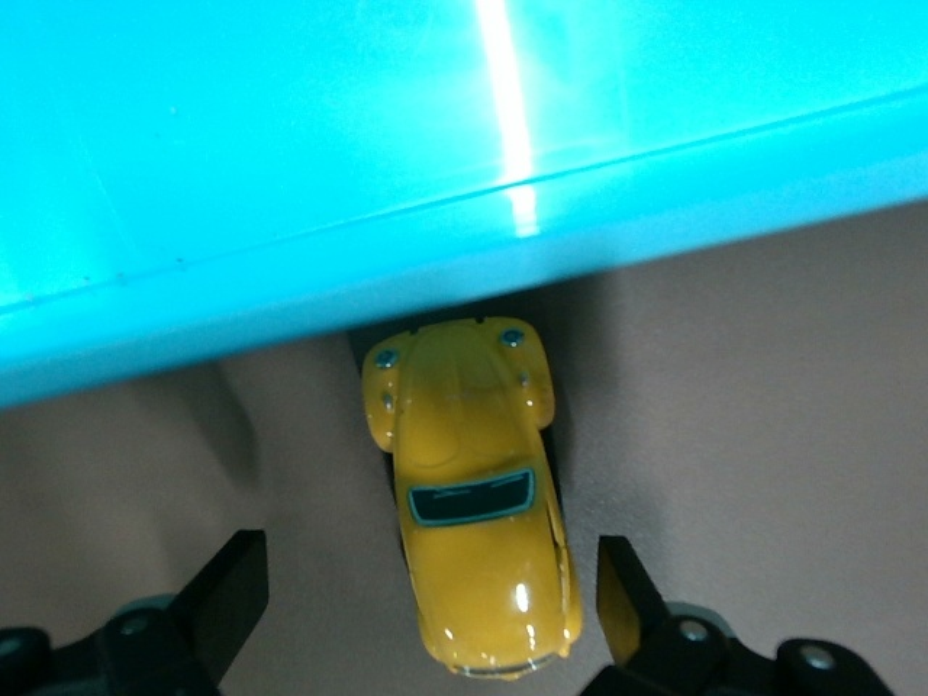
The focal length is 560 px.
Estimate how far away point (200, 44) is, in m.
0.137
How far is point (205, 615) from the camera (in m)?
0.117
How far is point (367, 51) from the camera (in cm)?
13.8
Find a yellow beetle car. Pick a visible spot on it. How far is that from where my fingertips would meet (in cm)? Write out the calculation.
Where the fingertips would meet: at (433, 566), depth ≈ 16.4 cm
Yellow beetle car: at (470, 500), depth ≈ 13.9 cm
Ahead = object depth - fingertip depth = 13.9 - 16.4 = -2.5 cm
Right of the fingertips ≈ 1.1 cm
Down from the fingertips ≈ -2.6 cm
Straight-line distance = √(ahead² + right² + down²) = √((-2.5)² + 1.1² + (-2.6)²) = 3.8 cm
